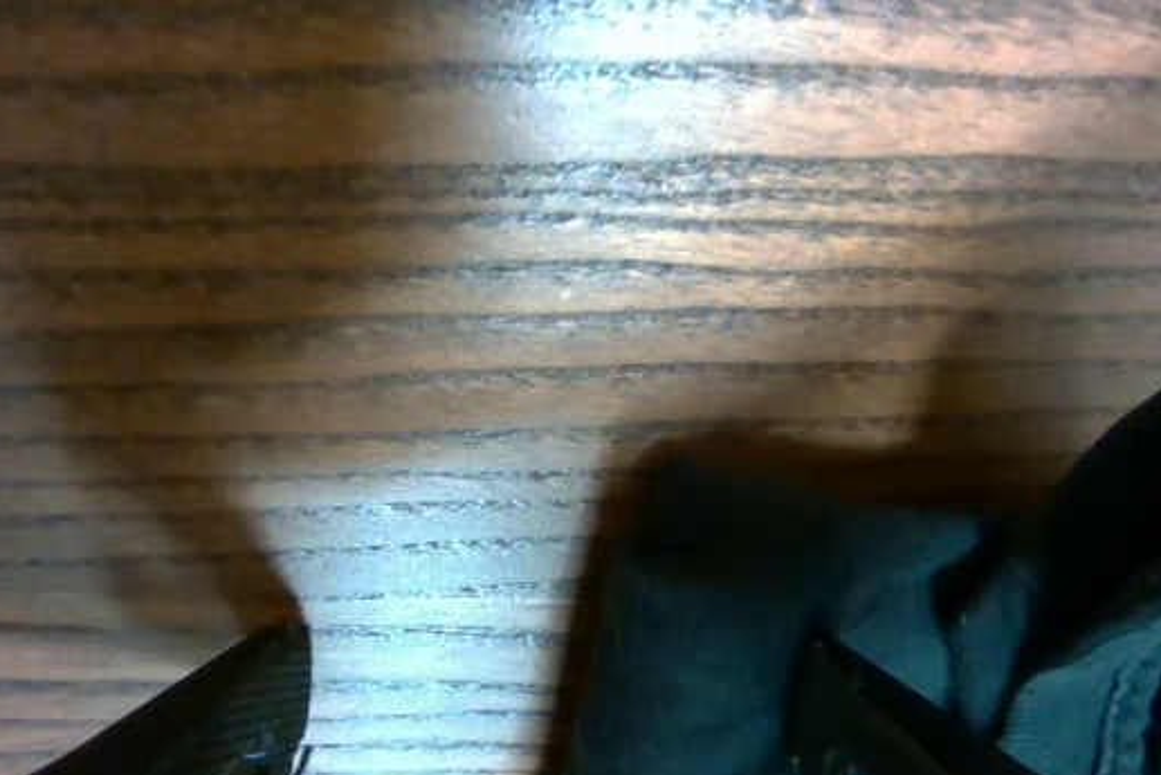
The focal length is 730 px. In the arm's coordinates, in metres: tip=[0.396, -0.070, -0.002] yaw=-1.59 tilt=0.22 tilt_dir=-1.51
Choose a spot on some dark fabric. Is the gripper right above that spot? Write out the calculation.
Dark fabric: pixel (1094, 652)
Where the gripper would land: (535, 618)
Gap right in the image ≈ 0.065 m
Gap up in the image ≈ 0.006 m (measured parallel to the ground, though from here the point appears below the landing spot)
Image right, in the arm's axes = (cos(yaw), sin(yaw)) = (cos(-1.59), sin(-1.59)) = (-0.019, -1.000)
Image up, in the arm's axes = (-sin(yaw), cos(yaw)) = (1.000, -0.019)
Move = gap right * image right + gap up * image up = 0.065 * (-0.019, -1.000) + 0.006 * (1.000, -0.019) = (0.005, -0.065) m
Target = tip + move = (0.396, -0.070) + (0.005, -0.065) = (0.401, -0.135) m
Distance to move = sqrt(0.005^2 + (-0.065)^2) = 0.065 m
Lined up (within 0.02 m)? 0.065 >= 0.02, so no
